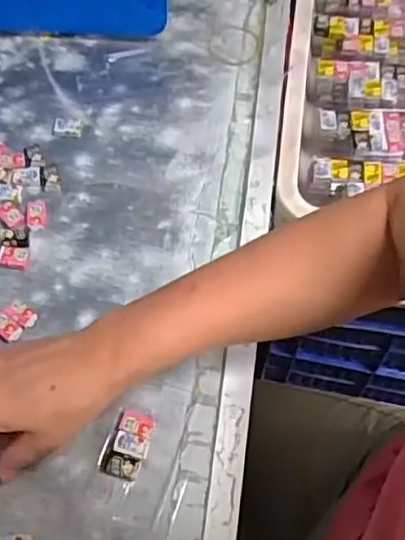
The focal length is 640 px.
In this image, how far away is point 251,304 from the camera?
42.9cm

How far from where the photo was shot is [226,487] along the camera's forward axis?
0.474 meters

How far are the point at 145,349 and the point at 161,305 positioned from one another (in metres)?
0.033

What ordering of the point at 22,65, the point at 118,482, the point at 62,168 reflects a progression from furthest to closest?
1. the point at 22,65
2. the point at 62,168
3. the point at 118,482

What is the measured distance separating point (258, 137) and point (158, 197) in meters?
0.117

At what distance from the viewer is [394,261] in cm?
41.9

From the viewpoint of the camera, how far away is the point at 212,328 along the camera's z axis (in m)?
0.429

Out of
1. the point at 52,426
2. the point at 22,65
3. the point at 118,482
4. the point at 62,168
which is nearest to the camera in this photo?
the point at 52,426

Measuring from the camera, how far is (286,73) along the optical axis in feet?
2.258

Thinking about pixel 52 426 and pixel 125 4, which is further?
pixel 125 4

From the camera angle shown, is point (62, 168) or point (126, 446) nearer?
point (126, 446)

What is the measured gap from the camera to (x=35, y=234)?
1.929ft

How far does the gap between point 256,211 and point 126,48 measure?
0.833 ft

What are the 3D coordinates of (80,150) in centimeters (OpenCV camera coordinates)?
(-12.2, -11.6, 64.6)

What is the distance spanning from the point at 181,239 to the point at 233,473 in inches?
8.67

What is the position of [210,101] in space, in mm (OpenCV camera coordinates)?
(6, -169, 682)

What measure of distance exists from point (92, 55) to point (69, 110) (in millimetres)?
80

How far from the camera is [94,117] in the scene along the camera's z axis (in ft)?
2.191

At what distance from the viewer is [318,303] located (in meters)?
0.435

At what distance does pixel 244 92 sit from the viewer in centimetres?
68.9

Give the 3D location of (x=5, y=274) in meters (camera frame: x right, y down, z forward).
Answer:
(-0.178, 0.005, 0.566)

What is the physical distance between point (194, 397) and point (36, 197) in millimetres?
248
